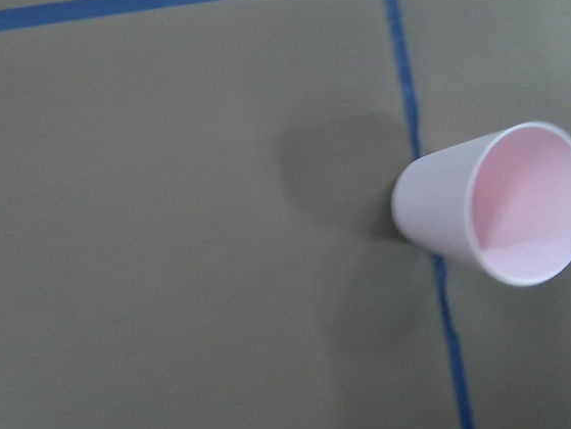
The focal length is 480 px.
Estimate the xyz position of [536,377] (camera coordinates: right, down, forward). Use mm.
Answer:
(185, 120, 347)

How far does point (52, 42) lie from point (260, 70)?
0.374ft

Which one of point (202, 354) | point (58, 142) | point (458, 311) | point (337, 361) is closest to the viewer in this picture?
point (58, 142)

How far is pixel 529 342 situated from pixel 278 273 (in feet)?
0.651

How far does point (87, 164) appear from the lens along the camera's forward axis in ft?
0.852

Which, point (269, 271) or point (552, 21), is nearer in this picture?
point (269, 271)

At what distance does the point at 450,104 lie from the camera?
325mm

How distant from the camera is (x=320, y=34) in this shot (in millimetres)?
297

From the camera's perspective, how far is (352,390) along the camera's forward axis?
1.003 ft

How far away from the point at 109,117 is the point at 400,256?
0.199 metres

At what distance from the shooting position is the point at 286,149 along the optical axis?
0.292 m

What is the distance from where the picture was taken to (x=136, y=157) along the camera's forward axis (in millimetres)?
267

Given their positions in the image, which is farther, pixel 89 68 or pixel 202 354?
pixel 202 354

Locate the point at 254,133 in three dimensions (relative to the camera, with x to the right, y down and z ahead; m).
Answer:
(-0.018, -0.049, 0.286)

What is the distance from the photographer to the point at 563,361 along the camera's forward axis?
354 millimetres

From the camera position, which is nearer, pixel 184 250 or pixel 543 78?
pixel 184 250

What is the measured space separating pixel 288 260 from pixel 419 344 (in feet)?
0.360

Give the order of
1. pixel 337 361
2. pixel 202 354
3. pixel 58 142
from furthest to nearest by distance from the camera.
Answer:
pixel 337 361
pixel 202 354
pixel 58 142

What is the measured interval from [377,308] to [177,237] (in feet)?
0.451

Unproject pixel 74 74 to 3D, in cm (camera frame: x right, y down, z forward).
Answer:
(-11.4, -7.6, 25.7)

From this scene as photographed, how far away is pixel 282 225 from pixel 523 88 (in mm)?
204

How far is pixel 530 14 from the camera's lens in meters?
0.342

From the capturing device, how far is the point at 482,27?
331 mm
